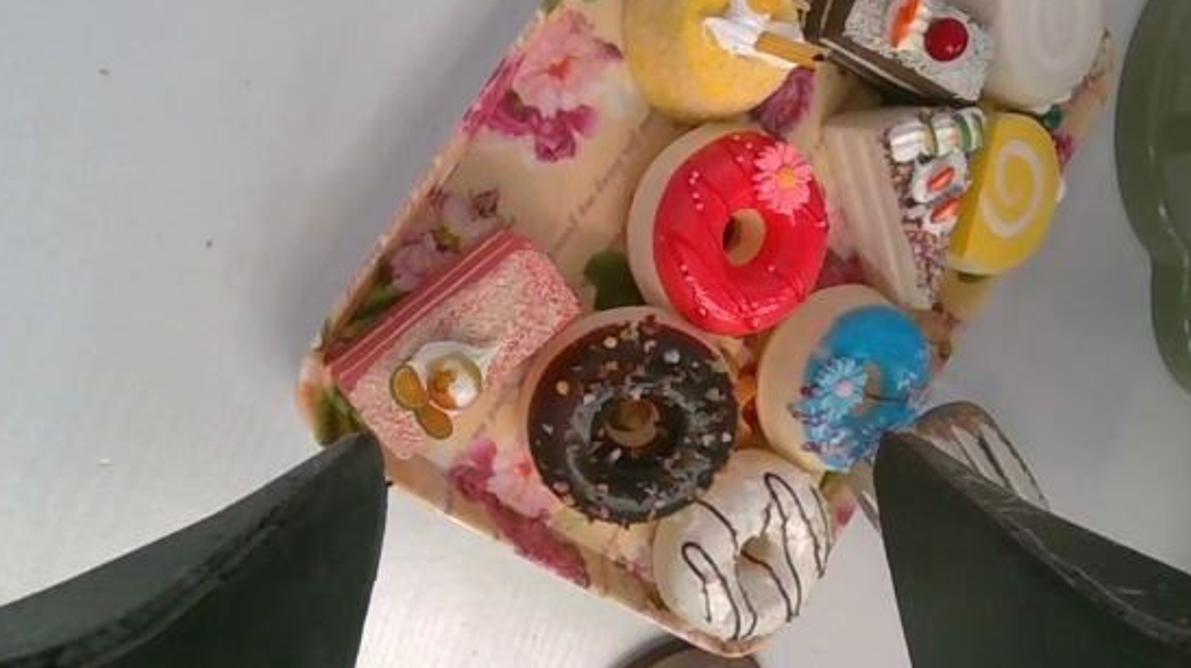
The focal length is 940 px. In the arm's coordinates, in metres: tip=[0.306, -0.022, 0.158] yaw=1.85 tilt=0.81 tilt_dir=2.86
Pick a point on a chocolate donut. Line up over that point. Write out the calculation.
Chocolate donut: pixel (632, 401)
Going straight down, the gripper lands at: (425, 327)
Gap right in the picture ~ 0.065 m
Gap up in the picture ~ -0.031 m
Picture right, in the arm's axes = (cos(yaw), sin(yaw)) = (cos(1.85), sin(1.85)) = (-0.276, 0.961)
Picture up, in the arm's axes = (-sin(yaw), cos(yaw)) = (-0.961, -0.276)
Move = gap right * picture right + gap up * picture up = 0.065 * (-0.276, 0.961) + (-0.031) * (-0.961, -0.276) = (0.012, 0.071) m
Target = tip + move = (0.306, -0.022) + (0.012, 0.071) = (0.318, 0.049) m
Length of the move = sqrt(0.012**2 + 0.071**2) = 0.072 m
Lined up to begin with (within 0.02 m)? 0.072 >= 0.02, so no
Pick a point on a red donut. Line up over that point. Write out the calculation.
Red donut: pixel (728, 212)
Going straight down, the gripper lands at: (425, 327)
Gap right in the picture ~ 0.098 m
Gap up in the picture ~ 0.025 m
Picture right, in the arm's axes = (cos(yaw), sin(yaw)) = (cos(1.85), sin(1.85)) = (-0.276, 0.961)
Picture up, in the arm's axes = (-sin(yaw), cos(yaw)) = (-0.961, -0.276)
Move = gap right * picture right + gap up * picture up = 0.098 * (-0.276, 0.961) + 0.025 * (-0.961, -0.276) = (-0.051, 0.087) m
Target = tip + move = (0.306, -0.022) + (-0.051, 0.087) = (0.255, 0.065) m
Length of the move = sqrt((-0.051)**2 + 0.087**2) = 0.101 m
Lined up to begin with (within 0.02 m)? 0.101 >= 0.02, so no
